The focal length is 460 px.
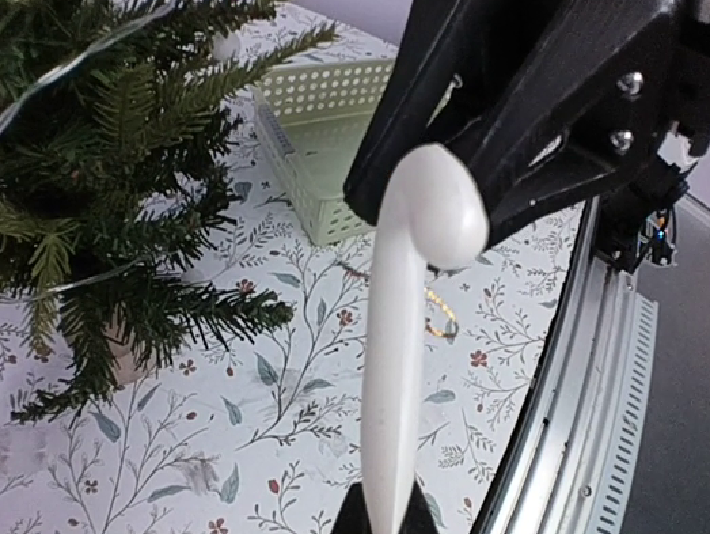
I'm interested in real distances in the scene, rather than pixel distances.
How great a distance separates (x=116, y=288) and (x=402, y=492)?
0.190 meters

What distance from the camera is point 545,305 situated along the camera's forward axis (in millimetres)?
472

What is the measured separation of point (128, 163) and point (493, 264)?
420 mm

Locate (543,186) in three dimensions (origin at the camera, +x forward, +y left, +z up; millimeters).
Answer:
(112, -49, 21)

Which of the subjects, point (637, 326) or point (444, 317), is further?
point (637, 326)

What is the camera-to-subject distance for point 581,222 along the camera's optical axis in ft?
1.870

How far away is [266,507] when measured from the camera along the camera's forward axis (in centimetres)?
31.0

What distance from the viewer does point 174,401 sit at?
1.124 feet

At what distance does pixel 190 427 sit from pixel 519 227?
12.31 inches

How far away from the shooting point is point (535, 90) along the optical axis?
0.085 metres

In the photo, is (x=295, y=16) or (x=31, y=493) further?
(x=295, y=16)

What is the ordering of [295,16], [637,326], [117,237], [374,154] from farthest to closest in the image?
[295,16] > [637,326] > [117,237] > [374,154]

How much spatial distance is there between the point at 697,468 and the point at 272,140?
0.573 m

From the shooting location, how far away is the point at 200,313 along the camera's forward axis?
0.219m

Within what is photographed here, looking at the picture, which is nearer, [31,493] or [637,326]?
[31,493]

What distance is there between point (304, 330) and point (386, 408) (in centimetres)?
33.2

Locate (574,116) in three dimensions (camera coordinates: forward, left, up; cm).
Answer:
(8.4, -4.5, 3.1)

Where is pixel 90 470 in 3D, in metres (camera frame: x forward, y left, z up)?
(0.294, 0.206, -0.156)

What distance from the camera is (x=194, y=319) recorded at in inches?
8.85

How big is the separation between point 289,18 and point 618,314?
2.327ft

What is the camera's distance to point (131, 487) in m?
0.296

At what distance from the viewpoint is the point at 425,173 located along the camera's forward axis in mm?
79

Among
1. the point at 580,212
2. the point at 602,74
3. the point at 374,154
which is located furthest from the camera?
the point at 580,212
